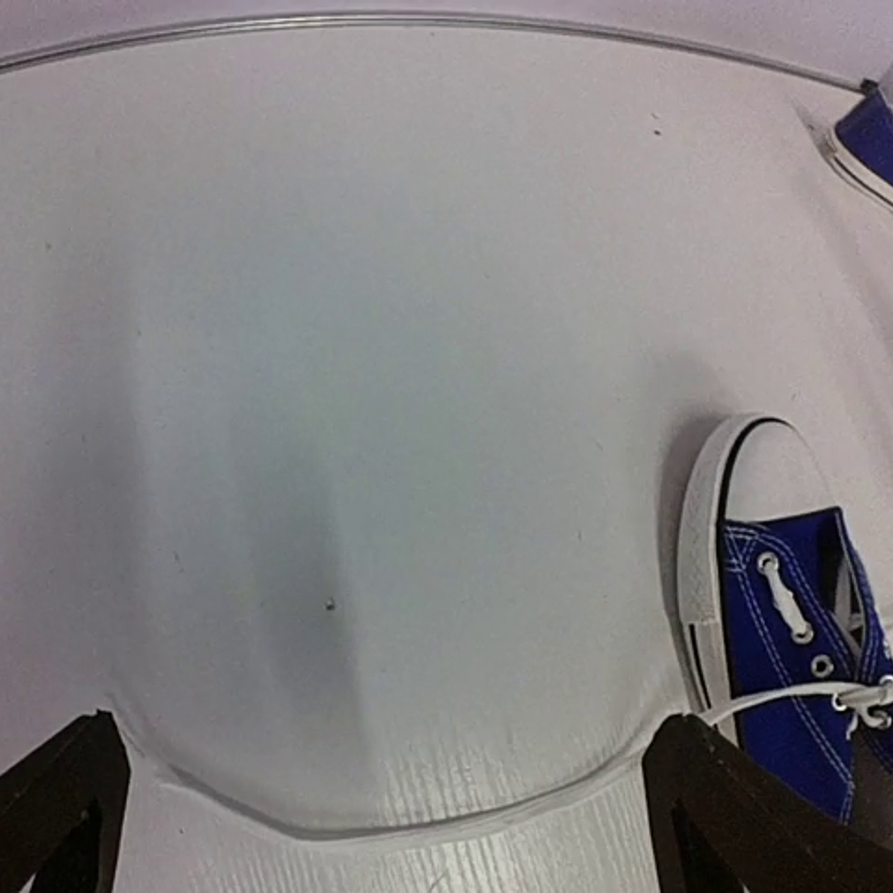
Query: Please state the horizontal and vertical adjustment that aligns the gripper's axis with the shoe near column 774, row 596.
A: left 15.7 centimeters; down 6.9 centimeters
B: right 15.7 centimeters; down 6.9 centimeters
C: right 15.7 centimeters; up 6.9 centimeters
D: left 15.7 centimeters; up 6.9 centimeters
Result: B
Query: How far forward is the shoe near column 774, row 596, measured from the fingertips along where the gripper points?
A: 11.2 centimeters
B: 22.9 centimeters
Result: A
